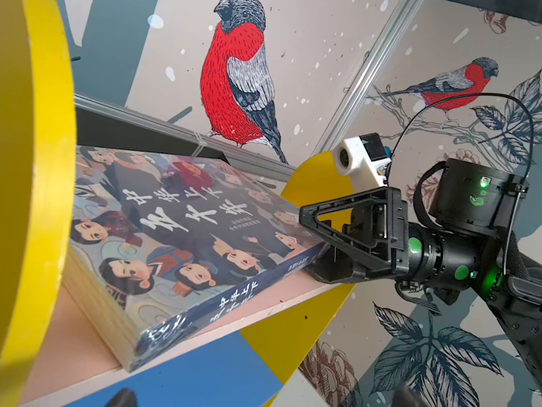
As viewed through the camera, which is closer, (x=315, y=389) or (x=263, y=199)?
(x=263, y=199)

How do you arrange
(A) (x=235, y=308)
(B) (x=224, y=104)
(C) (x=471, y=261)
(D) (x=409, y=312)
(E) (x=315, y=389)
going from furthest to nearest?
1. (E) (x=315, y=389)
2. (D) (x=409, y=312)
3. (B) (x=224, y=104)
4. (C) (x=471, y=261)
5. (A) (x=235, y=308)

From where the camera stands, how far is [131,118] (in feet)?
1.578

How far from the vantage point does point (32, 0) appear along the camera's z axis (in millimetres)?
108

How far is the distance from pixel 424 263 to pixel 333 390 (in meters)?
0.728

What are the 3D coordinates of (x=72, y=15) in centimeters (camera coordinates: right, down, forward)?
(-24.9, -21.8, 41.1)

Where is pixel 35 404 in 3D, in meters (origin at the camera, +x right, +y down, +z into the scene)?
(-0.095, 0.075, 0.127)

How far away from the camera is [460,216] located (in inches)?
12.74

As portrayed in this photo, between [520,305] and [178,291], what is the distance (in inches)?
12.27

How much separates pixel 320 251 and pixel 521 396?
63.7 cm

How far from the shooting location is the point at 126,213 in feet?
0.713

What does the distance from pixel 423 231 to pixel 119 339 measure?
11.35 inches

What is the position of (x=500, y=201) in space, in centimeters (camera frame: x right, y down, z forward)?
(21.7, -0.1, 32.0)

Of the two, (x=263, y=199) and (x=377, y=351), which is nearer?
(x=263, y=199)

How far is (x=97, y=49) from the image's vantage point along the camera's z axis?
44.9 centimetres

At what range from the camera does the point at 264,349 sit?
627mm

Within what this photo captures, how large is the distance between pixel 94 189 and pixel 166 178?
0.071m

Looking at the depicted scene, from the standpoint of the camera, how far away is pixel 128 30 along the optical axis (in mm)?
465

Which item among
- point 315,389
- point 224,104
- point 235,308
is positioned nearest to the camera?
point 235,308

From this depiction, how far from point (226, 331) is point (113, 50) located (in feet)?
1.361

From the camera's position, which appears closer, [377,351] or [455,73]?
[455,73]

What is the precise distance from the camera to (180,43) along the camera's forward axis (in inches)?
20.80

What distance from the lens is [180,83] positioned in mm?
566
